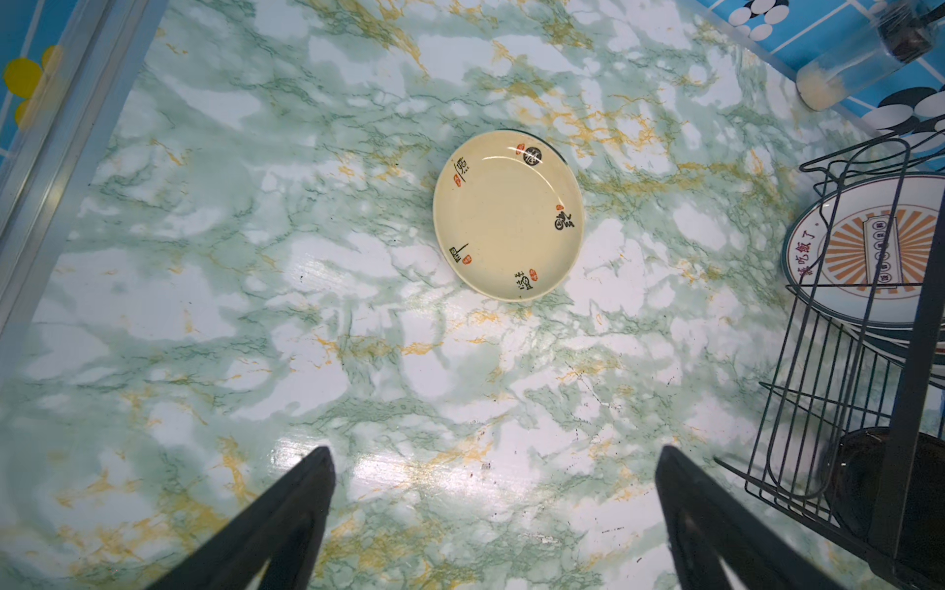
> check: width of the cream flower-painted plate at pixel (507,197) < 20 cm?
Yes.
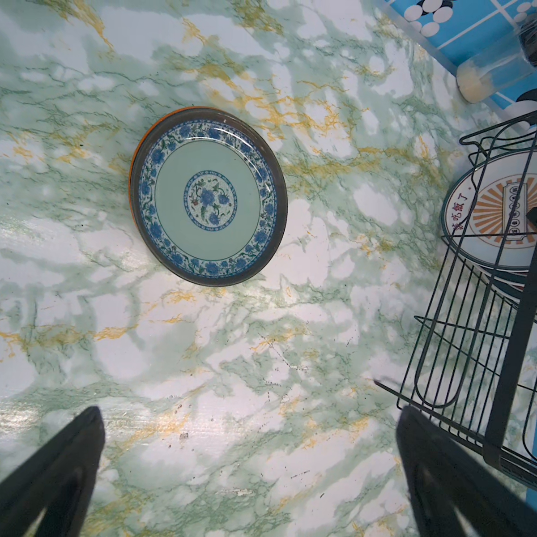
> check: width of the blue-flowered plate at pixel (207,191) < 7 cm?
No.
